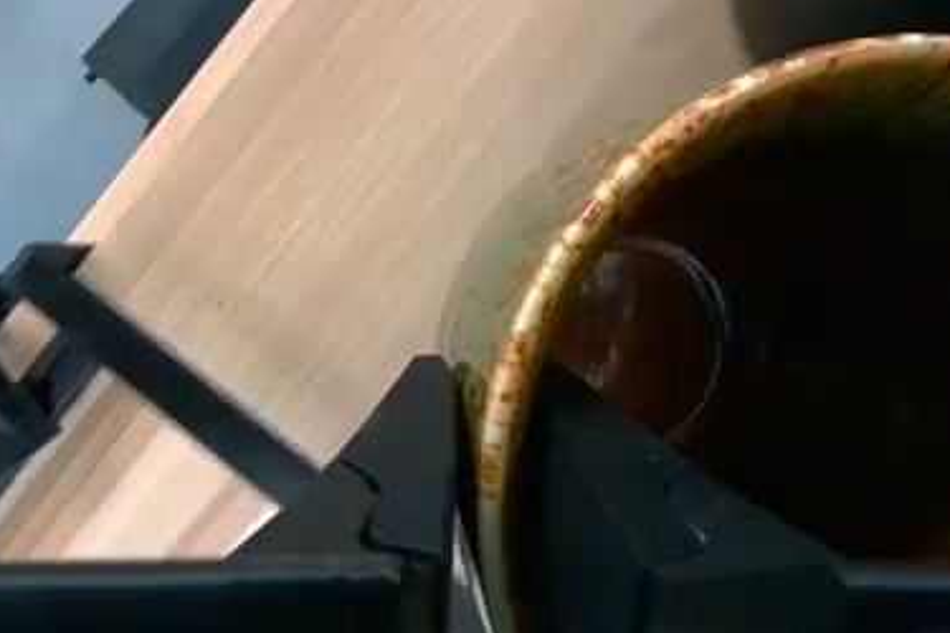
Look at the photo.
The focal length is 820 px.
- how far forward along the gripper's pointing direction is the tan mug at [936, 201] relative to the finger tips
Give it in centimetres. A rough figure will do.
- Measured along the approach axis, the fingertips are short of the tan mug at [936, 201] by 3 cm.
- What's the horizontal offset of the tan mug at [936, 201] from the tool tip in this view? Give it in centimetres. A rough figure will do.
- In the left-right direction, the tan mug at [936, 201] is displaced from the claw by 7 cm right.
